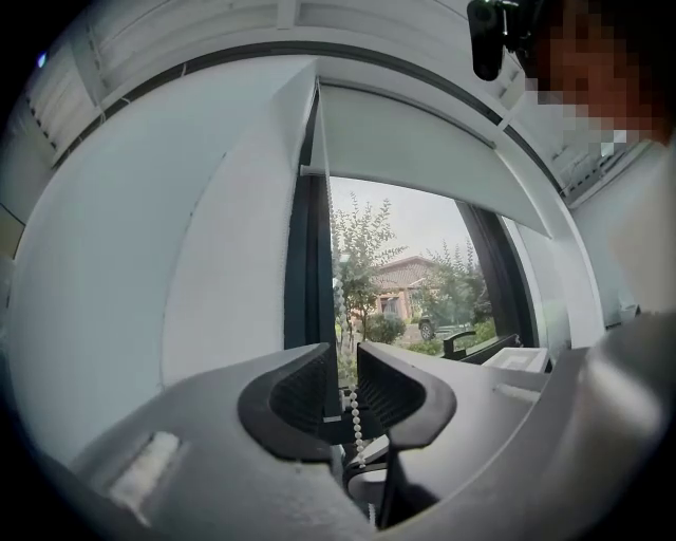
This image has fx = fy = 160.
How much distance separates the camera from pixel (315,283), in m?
0.309 meters
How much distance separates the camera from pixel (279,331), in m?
0.228 meters
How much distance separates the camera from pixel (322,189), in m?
0.396 meters
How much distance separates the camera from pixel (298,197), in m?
0.328 meters
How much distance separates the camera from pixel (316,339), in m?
0.273 meters
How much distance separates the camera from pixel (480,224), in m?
0.521 meters
